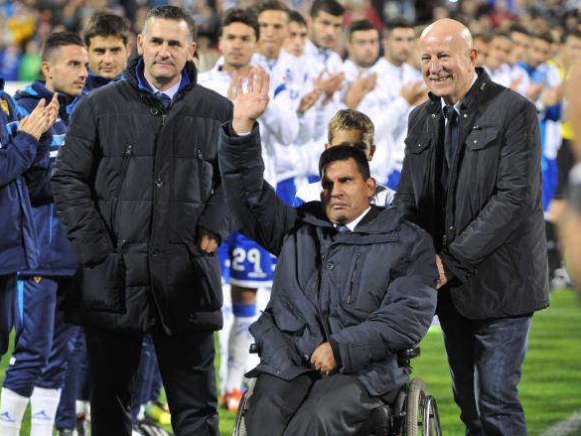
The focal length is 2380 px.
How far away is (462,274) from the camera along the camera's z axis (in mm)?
10471

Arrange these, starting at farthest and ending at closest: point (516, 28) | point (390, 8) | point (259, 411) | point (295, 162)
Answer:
1. point (390, 8)
2. point (516, 28)
3. point (295, 162)
4. point (259, 411)

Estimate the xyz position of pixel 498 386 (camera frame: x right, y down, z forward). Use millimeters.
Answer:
(912, 742, 10456)

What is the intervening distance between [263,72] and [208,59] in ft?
69.8

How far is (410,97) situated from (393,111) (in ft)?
2.79

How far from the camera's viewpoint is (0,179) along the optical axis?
1123 cm

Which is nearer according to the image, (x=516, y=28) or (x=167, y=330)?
(x=167, y=330)

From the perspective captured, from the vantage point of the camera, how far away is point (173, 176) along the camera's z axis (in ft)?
34.8

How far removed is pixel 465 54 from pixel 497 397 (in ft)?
5.15

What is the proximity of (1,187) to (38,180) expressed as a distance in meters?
1.08

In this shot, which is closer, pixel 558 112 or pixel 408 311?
pixel 408 311

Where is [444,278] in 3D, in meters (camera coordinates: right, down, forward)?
(0.67, 0.27, 10.42)

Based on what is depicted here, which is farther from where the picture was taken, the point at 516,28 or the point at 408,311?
the point at 516,28

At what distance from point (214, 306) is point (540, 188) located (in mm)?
1570

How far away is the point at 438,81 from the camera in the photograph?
10768mm

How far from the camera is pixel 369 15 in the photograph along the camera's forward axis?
52.8 meters

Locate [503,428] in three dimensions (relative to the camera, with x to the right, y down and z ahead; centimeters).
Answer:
(93, 92, 1043)

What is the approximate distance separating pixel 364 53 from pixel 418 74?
1.66 m

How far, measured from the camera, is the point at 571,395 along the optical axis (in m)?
17.1

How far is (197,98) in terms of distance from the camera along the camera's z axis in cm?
1085

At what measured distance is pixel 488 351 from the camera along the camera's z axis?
10.6 m

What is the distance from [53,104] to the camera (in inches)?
470

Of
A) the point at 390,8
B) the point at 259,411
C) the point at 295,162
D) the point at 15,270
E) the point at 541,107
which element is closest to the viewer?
the point at 259,411
